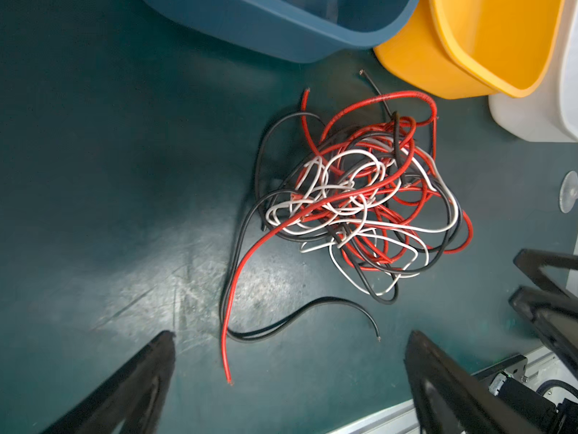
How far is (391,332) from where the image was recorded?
266 millimetres

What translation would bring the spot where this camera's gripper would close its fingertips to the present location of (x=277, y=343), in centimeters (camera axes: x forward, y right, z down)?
(10.5, -0.8, 4.8)

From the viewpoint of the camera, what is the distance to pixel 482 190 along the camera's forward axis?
303 millimetres

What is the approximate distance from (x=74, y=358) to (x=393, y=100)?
0.938 ft

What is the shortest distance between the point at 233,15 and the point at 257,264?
0.458ft

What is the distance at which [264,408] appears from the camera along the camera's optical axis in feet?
0.677

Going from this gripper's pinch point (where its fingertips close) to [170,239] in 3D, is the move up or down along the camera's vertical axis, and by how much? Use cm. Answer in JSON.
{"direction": "up", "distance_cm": 3.5}

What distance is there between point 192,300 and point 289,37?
0.158m

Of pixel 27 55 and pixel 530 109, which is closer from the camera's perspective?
pixel 27 55

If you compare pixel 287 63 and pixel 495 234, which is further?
pixel 495 234

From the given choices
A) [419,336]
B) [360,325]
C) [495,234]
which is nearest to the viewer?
[419,336]

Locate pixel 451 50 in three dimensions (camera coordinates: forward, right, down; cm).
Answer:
(14.7, 10.0, -9.6)

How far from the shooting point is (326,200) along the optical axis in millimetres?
151

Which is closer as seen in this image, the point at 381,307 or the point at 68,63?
the point at 68,63

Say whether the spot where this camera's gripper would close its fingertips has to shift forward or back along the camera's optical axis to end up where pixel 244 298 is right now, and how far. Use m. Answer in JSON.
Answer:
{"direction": "forward", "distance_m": 0.085}

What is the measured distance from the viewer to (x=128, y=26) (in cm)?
12.4

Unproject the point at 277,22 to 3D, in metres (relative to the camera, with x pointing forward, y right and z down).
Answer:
(0.105, -0.005, -0.081)

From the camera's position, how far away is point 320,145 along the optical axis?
170mm

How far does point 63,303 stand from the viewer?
13.2 centimetres

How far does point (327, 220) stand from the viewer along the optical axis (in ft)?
0.587

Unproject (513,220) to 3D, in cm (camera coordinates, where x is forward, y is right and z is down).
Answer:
(35.3, 32.5, 0.5)

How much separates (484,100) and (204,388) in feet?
1.271

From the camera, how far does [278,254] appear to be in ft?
0.615

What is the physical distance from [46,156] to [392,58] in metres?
0.228

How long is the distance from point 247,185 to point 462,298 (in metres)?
0.323

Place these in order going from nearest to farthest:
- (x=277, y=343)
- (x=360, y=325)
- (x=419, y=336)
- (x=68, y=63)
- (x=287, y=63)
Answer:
(x=419, y=336) < (x=68, y=63) < (x=287, y=63) < (x=277, y=343) < (x=360, y=325)

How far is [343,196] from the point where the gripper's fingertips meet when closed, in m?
0.086
